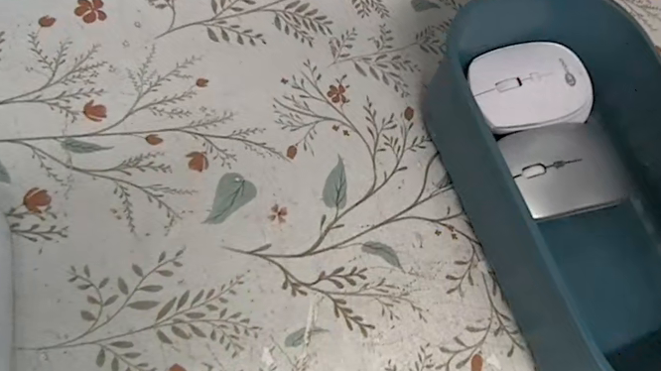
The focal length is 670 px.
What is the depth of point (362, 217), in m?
0.379
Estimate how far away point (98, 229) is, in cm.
32.1
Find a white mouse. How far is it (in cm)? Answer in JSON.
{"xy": [526, 77], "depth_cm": 42.8}
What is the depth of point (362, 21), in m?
0.441
